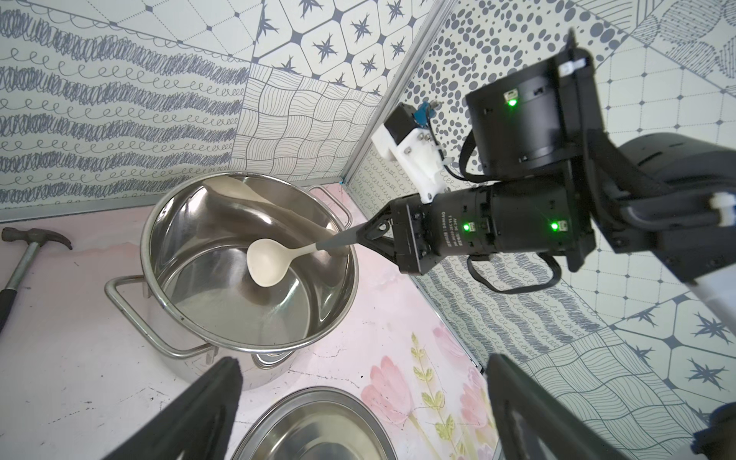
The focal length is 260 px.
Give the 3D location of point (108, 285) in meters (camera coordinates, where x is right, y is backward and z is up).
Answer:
(-0.219, -0.221, -0.049)

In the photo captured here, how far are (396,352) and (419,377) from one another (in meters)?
0.06

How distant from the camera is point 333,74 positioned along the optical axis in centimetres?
56.5

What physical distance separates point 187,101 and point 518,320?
799mm

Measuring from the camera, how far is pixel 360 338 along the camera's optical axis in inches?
20.33

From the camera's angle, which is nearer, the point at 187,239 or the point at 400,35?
the point at 187,239

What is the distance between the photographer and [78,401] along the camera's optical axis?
0.29 metres

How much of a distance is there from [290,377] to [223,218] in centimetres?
26.7

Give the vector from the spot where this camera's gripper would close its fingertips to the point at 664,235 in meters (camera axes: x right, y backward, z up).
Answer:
(0.167, -0.047, 0.044)

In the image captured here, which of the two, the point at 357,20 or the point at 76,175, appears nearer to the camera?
the point at 76,175

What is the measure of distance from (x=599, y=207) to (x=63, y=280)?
58.6cm

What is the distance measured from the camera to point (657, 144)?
17.0 centimetres

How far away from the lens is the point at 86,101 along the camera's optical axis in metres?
0.34

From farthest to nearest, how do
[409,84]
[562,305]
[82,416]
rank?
[409,84] → [562,305] → [82,416]

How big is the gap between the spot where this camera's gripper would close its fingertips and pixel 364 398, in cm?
42.3

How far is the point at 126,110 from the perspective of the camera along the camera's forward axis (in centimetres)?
37.7

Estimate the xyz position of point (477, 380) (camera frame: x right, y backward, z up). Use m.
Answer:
(0.268, -0.602, -0.343)

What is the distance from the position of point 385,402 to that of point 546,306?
406mm

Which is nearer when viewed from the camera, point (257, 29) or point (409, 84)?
point (257, 29)

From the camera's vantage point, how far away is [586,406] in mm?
557

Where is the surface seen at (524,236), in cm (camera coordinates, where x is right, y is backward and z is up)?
(11.8, -18.8, -0.9)

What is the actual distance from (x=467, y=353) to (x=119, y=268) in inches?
28.94

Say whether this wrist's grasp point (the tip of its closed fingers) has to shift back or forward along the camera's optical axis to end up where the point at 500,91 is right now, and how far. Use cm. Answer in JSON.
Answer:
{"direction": "forward", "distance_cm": 6.7}

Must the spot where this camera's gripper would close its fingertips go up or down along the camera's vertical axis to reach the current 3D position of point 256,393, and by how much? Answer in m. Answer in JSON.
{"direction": "down", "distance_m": 0.180}

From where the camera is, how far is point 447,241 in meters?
0.23

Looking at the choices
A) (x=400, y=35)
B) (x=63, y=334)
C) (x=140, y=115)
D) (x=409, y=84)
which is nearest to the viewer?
(x=63, y=334)

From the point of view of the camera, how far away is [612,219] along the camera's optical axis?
15.5 centimetres
